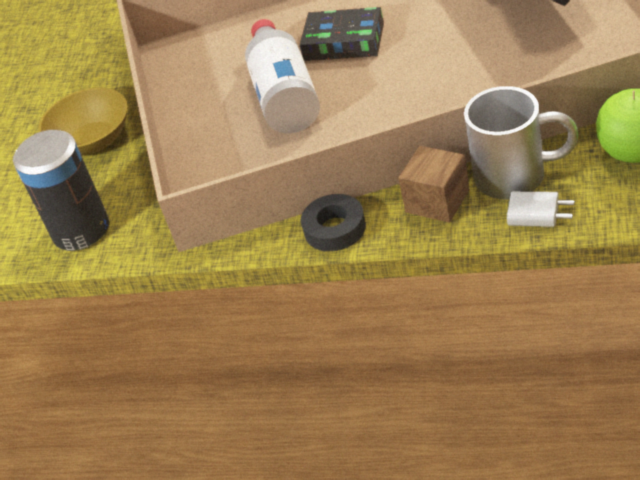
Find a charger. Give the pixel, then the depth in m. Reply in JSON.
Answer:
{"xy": [535, 209], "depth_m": 1.197}

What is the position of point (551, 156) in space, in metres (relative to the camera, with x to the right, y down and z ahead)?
(0.235, -0.085, 1.233)

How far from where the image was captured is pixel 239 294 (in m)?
2.352

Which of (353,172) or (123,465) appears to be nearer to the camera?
(353,172)

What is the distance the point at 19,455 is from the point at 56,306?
0.356 meters

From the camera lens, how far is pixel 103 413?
7.248 ft

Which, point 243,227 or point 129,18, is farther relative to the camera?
point 129,18

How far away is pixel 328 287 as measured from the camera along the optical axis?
2319 millimetres

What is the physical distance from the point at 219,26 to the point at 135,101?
0.159m

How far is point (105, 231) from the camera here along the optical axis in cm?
131.4

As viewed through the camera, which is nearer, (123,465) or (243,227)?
(243,227)

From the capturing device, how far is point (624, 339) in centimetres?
209.5

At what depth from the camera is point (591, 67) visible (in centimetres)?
123.8

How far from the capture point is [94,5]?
5.424 feet

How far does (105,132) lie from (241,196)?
0.275 meters

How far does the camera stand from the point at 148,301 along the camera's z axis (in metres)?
2.388

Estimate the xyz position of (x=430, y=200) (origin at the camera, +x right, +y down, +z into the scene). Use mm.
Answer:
(111, -40, 1217)

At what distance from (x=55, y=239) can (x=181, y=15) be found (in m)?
0.389
